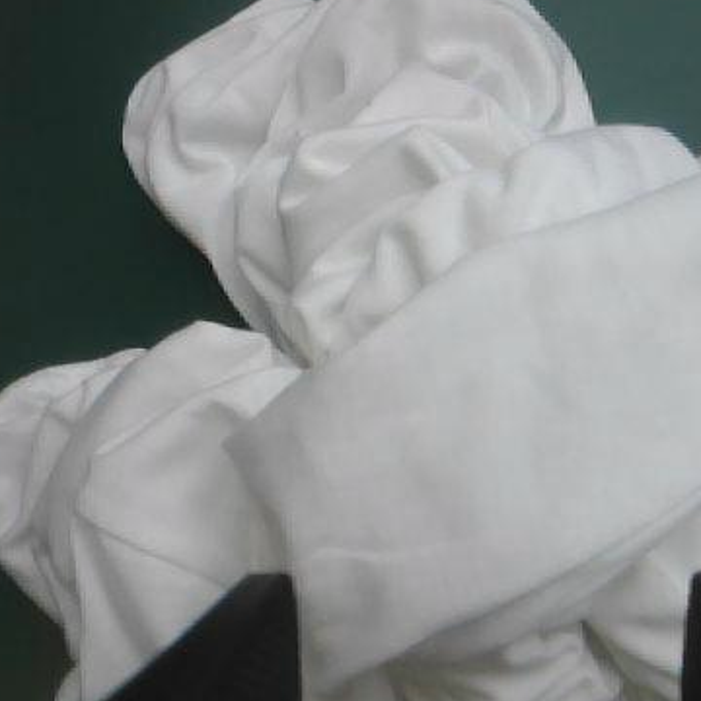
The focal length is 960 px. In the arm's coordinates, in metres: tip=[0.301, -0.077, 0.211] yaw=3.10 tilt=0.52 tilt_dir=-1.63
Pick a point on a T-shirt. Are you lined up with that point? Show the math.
T-shirt: pixel (559, 398)
Going straight down, the gripper lands at: (498, 611)
Offset right in the image ≈ 0.013 m
Offset up in the image ≈ 0.039 m
Image right, in the arm's axes = (cos(yaw), sin(yaw)) = (cos(3.10), sin(3.10)) = (-0.999, 0.042)
Image up, in the arm's axes = (-sin(yaw), cos(yaw)) = (-0.042, -0.999)
Move = offset right × image right + offset up × image up = 0.013 × (-0.999, 0.042) + 0.039 × (-0.042, -0.999) = (-0.015, -0.038) m
New position = tip + move = (0.301, -0.077) + (-0.015, -0.038) = (0.286, -0.115) m
Length of the move = √((-0.015)² + (-0.038)²) = 0.041 m
Lined up (within 0.02 m)? 0.041 ≥ 0.02, so no
